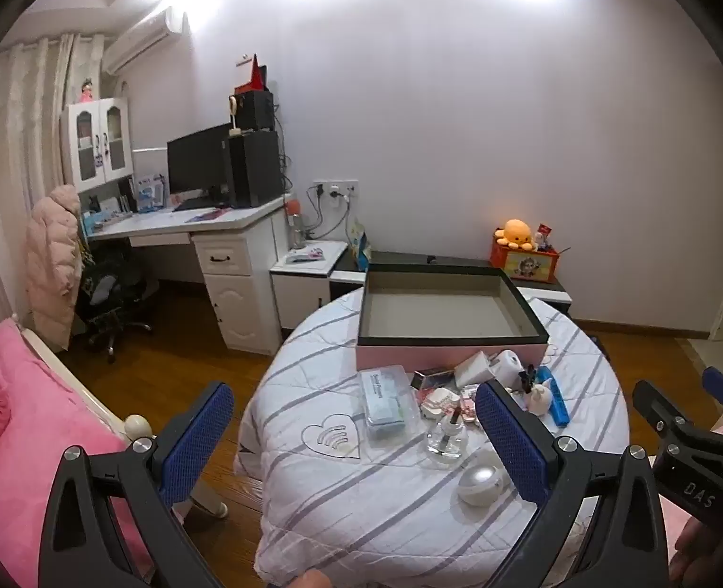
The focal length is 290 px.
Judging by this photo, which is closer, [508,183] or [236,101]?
[236,101]

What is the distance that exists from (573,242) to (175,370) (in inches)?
91.84

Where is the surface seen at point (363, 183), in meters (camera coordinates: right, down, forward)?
(0.013, -0.577, 1.451)

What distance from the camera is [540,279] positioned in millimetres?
1266

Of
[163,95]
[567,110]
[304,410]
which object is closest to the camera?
[304,410]

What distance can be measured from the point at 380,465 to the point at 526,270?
1307 mm

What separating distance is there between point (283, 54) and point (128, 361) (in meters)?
1.999

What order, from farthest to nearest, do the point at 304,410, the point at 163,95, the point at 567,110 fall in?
the point at 163,95 > the point at 567,110 > the point at 304,410

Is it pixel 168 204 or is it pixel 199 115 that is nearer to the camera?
pixel 199 115

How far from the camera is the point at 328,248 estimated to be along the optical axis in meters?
1.529

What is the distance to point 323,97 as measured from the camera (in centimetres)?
125.7

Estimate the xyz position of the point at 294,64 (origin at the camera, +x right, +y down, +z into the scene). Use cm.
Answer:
(-34.7, -123.6, 117.6)

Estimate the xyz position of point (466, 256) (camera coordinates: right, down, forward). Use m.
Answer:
(0.577, -0.206, 1.521)

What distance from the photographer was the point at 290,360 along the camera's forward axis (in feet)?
1.352

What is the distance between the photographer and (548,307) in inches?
20.29

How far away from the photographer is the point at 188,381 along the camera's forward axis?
4.128 ft

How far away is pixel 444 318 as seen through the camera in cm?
49.8

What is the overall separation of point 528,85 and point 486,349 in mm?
1456

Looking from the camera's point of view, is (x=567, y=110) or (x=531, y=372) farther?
(x=567, y=110)

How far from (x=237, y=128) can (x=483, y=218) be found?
4.257 ft

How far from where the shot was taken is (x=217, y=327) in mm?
1662

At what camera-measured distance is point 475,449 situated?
0.905ft

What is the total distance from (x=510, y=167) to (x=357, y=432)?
1.453 meters
